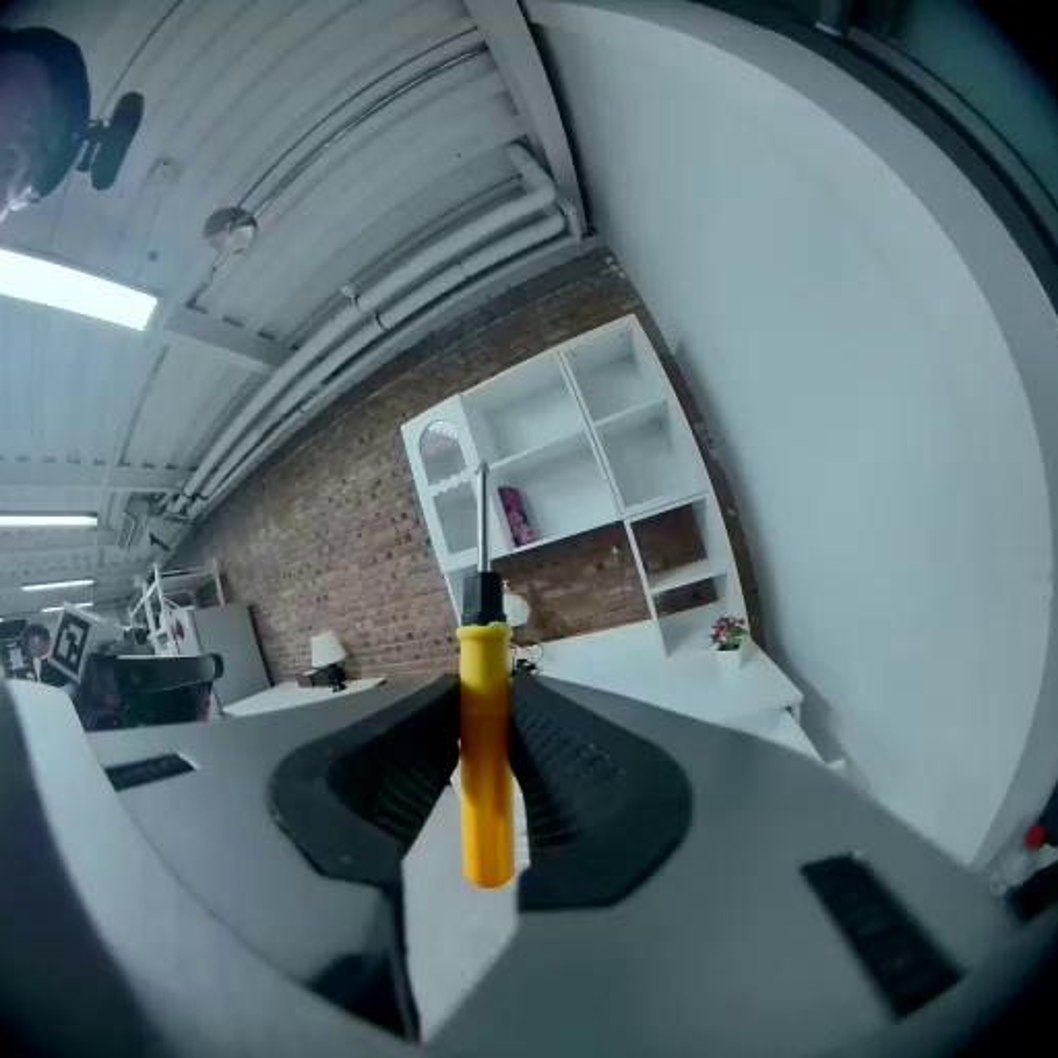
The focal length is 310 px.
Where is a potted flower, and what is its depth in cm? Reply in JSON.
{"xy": [730, 637], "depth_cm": 73.3}
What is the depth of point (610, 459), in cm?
121.2
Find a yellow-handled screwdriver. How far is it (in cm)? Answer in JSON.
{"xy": [482, 670], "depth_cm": 10.3}
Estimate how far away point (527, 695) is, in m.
0.09
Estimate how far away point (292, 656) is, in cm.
217.7
